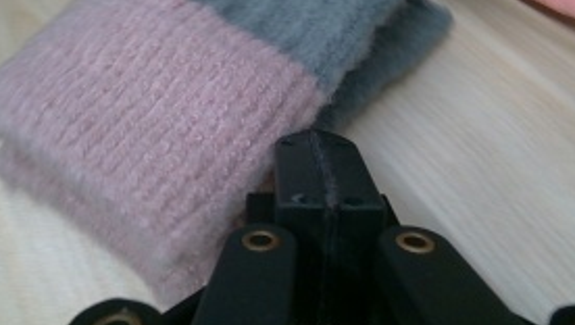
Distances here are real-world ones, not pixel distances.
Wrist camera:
distance from the spot at (511,88) to the spot at (98,269) is roughly 13.1 cm
Between the spot at (511,88) and the pink cuff located at (146,123), the object deeper in the scene is the spot at (511,88).
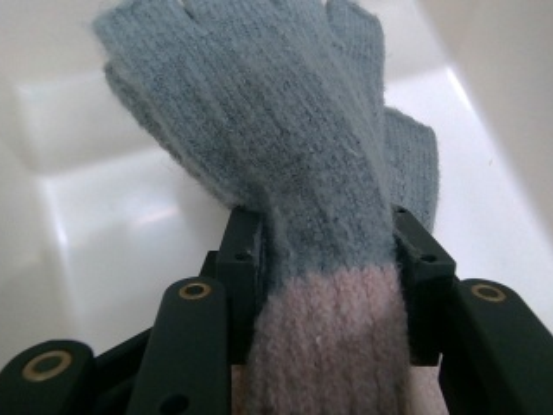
distance from the knit glove located at (299,173) to the spot at (334,232) is roughly 1.6 cm
Between the spot at (334,232) and the spot at (552,82), the object deeper in the scene is the spot at (552,82).
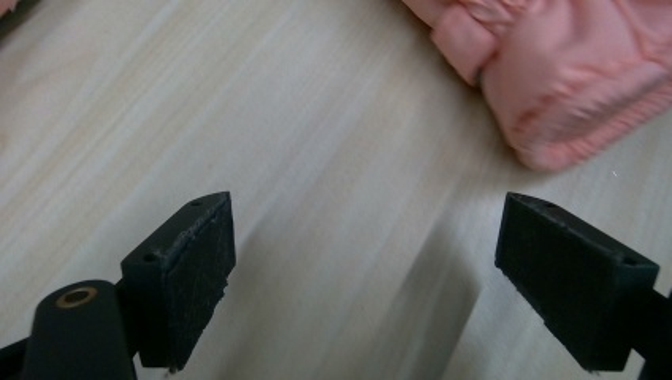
distance from the spot at (346,212) to the pink cuff located at (572,81) is roughly 7.9 cm
Between the pink cuff located at (572,81) and the spot at (48,73), the object deeper in the scene is the spot at (48,73).
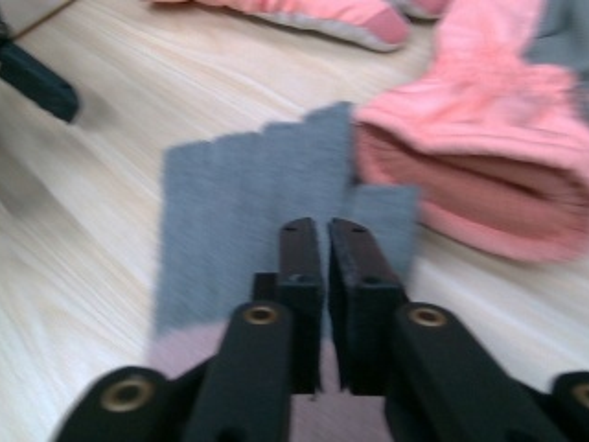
distance from the grey-palmed glove located at (488,185) to the grey fabric located at (232,201) is roughly 10.0 cm
Between the spot at (510,46) and the spot at (275,93), the object deeper in the scene is the spot at (275,93).
